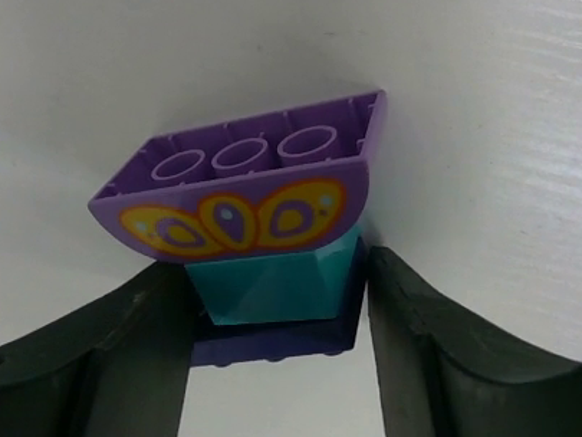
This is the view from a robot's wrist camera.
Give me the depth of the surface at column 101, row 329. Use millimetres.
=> 90
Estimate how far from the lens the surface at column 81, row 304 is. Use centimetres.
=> 19.8
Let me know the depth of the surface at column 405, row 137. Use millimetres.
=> 129
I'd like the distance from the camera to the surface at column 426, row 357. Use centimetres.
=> 7.8
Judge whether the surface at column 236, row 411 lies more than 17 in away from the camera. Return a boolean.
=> False
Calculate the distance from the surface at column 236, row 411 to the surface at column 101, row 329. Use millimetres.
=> 135
